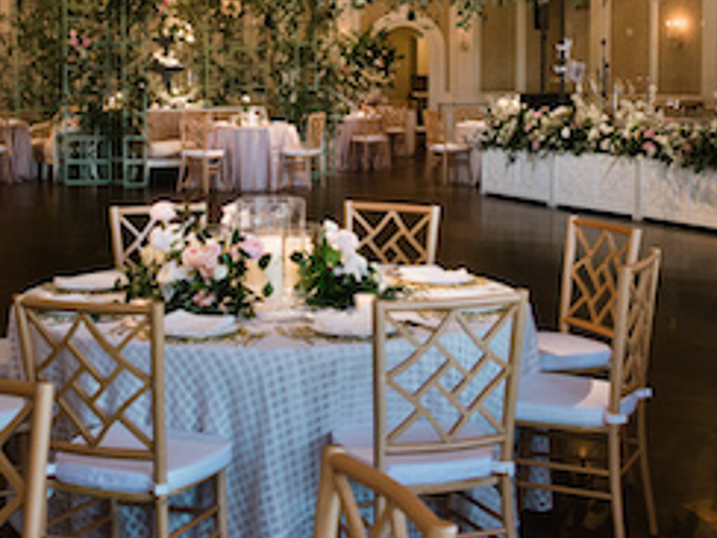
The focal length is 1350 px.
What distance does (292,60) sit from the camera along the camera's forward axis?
52.3ft

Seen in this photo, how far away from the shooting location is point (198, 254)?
4.12 metres

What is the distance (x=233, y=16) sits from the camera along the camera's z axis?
16.2 m

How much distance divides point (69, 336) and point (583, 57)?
16063 mm

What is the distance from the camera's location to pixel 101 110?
1554 cm

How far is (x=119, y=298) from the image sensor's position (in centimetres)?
421

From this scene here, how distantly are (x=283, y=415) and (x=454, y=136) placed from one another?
1376 centimetres

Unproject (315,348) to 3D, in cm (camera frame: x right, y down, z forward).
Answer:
(-12, 22, 378)

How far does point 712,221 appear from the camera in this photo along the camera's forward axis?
11.1 m

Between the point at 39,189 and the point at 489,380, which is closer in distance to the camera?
the point at 489,380

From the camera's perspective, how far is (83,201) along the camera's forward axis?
541 inches

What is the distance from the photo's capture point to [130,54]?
1548 cm

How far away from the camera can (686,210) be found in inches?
450

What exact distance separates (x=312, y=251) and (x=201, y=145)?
11207mm

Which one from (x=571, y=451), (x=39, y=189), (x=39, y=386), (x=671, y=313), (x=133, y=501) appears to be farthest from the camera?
(x=39, y=189)

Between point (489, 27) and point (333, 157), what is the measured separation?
394cm

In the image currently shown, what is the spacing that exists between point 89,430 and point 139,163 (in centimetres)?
1239

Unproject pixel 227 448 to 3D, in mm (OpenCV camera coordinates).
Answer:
(-356, 485, 3705)

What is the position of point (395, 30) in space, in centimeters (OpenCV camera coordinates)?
(62, -404, 2273)

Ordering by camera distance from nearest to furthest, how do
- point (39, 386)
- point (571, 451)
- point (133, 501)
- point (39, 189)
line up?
point (39, 386), point (133, 501), point (571, 451), point (39, 189)

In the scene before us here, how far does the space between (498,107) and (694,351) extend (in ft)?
25.0

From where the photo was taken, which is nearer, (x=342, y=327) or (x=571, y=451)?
(x=342, y=327)

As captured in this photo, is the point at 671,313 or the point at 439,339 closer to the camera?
the point at 439,339
